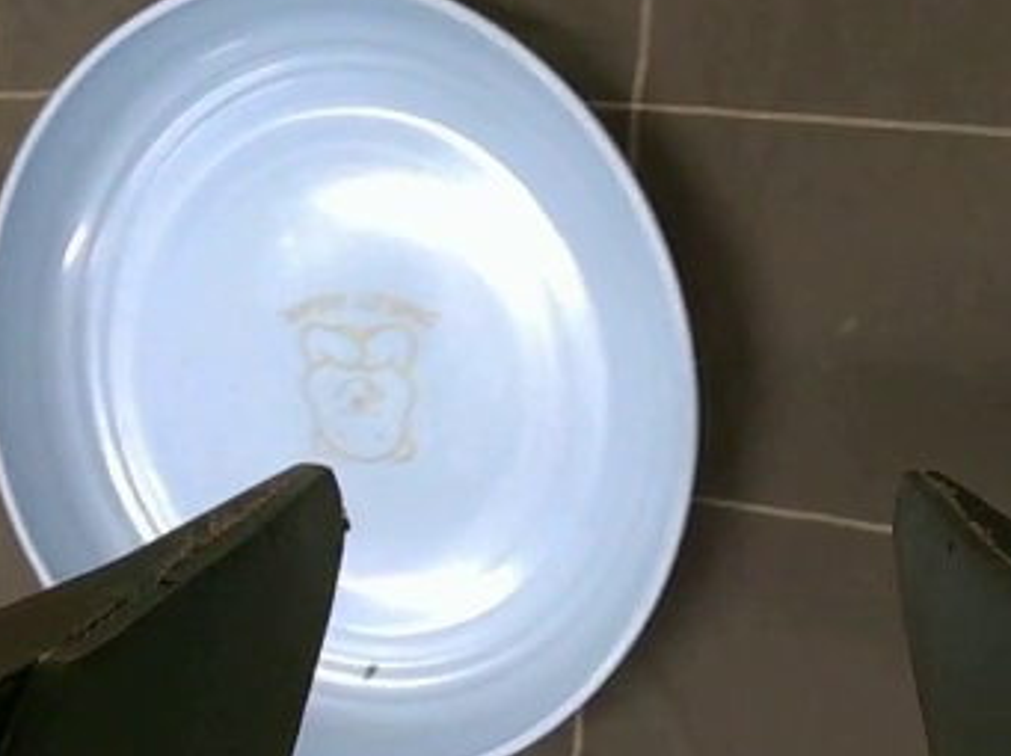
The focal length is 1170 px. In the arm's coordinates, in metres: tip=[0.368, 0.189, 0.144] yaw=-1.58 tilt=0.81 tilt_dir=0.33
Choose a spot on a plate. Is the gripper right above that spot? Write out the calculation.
Plate: at (336, 372)
Spot straight below the gripper: (811, 370)
Error right in the image ≈ -0.124 m
Error up in the image ≈ -0.007 m
Image right, in the arm's axes = (cos(yaw), sin(yaw)) = (cos(-1.58), sin(-1.58)) = (-0.009, -1.000)
Image up, in the arm's axes = (-sin(yaw), cos(yaw)) = (1.000, -0.009)
Move = error right × image right + error up × image up = -0.124 × (-0.009, -1.000) + (-0.007) × (1.000, -0.009) = (-0.006, 0.124) m
New position = tip + move = (0.368, 0.189) + (-0.006, 0.124) = (0.362, 0.313) m
Length of the move = √((-0.006)² + 0.124²) = 0.124 m
Lined up (within 0.02 m)? 0.124 ≥ 0.02, so no
